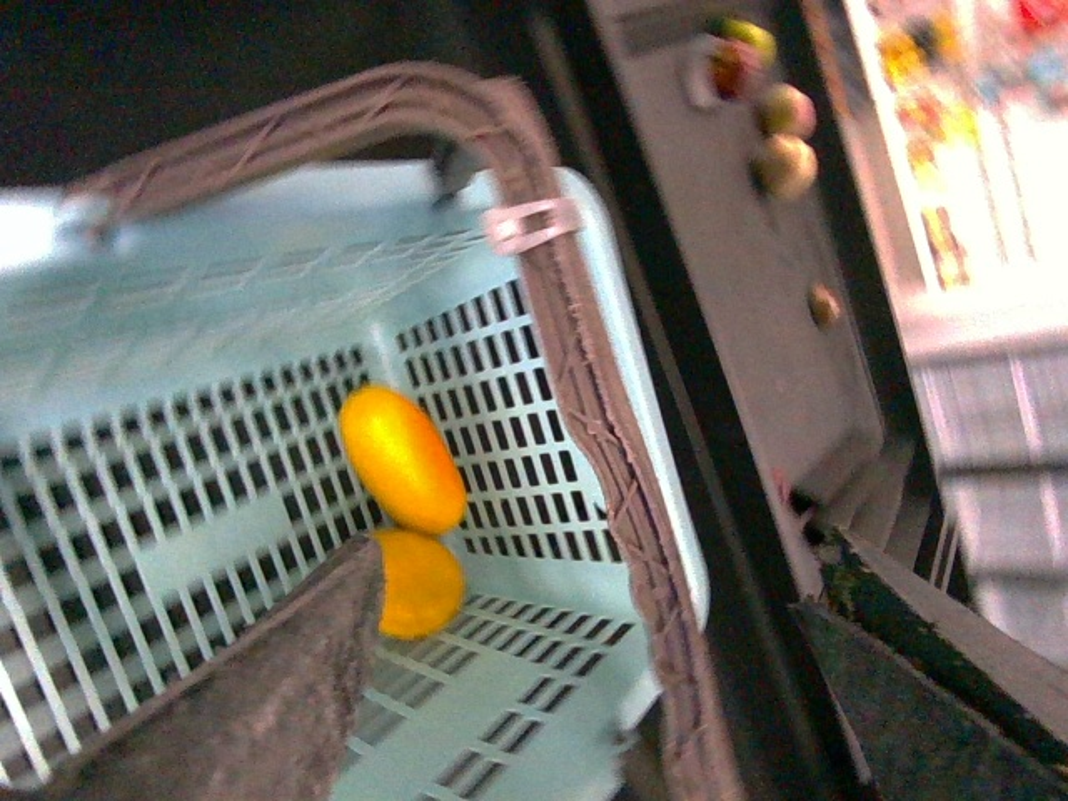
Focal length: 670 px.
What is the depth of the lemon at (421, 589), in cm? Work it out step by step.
Actual size: about 6.5 cm
Opposite edges: (419, 534), (424, 636)
Size in pixels = sqrt((424 - 419)^2 + (636 - 534)^2) = 102 px
Distance = focal length * actual size / size in pixels = 670 * 6.5 / 102 = 42.7 cm
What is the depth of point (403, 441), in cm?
42.3
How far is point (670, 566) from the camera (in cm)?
18.9
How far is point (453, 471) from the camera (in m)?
0.444
